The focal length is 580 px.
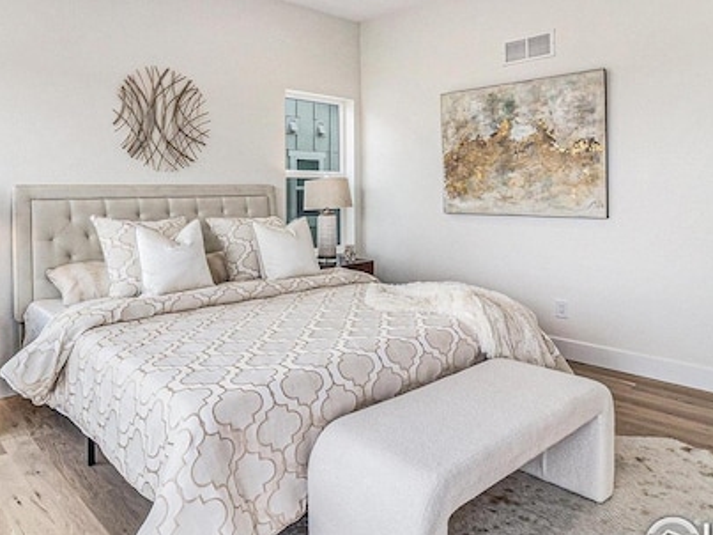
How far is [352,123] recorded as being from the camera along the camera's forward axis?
515cm

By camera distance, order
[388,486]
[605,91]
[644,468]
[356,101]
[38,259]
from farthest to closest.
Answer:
[356,101] → [605,91] → [38,259] → [644,468] → [388,486]

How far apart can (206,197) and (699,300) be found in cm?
312

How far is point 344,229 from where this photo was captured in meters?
5.27

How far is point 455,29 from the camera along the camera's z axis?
4448mm

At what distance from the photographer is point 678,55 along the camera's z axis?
353 cm

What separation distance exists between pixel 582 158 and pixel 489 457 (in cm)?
269

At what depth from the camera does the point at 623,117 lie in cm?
377

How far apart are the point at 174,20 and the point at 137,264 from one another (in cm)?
182

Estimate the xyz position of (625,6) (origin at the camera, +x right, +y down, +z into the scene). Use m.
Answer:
(1.64, -1.61, 3.67)

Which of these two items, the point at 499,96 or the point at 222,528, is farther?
the point at 499,96

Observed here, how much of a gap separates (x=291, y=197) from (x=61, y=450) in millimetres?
2708

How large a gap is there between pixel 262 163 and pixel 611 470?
3073 millimetres

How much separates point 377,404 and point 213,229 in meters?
1.99

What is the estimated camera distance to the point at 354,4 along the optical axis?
4558 mm

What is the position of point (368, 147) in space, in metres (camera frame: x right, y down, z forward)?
(0.10, -1.08, 5.17)

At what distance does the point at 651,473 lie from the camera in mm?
2585

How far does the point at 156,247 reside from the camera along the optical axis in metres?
3.00

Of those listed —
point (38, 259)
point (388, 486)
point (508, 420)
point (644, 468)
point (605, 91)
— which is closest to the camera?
point (388, 486)

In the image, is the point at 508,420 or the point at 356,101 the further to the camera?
the point at 356,101

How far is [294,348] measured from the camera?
2.21 metres

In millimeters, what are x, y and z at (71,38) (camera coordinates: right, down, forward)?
(-1734, -1396, 3290)
